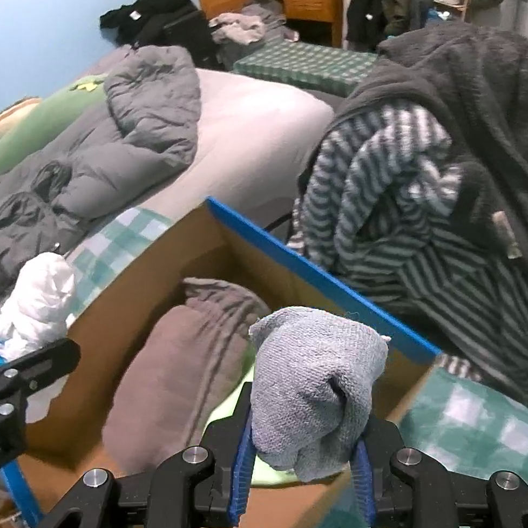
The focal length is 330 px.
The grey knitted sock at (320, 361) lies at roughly 8.7 centimeters from the camera.
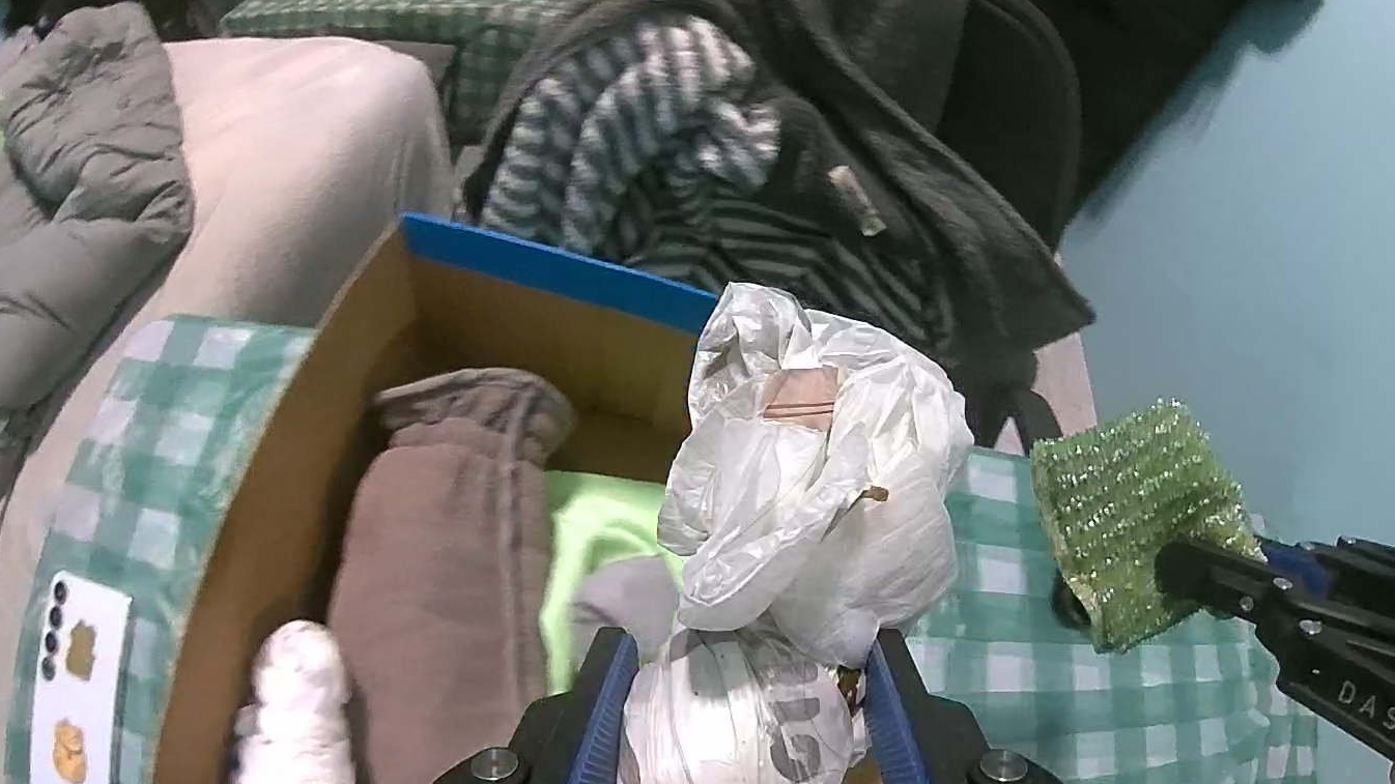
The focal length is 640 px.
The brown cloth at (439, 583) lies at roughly 22.5 centimeters from the camera.
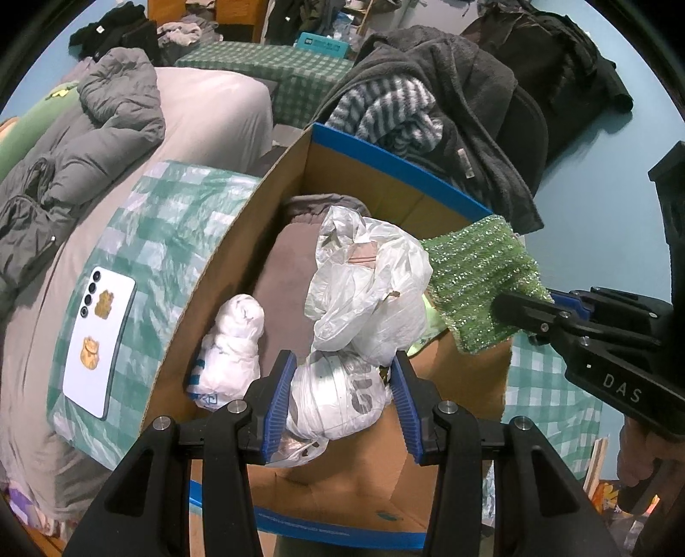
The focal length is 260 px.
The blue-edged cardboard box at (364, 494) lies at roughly 20.8 centimeters from the camera.
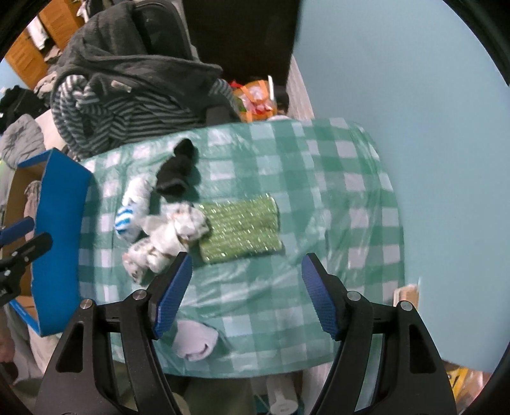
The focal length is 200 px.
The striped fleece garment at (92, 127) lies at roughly 42.0 centimeters from the camera.
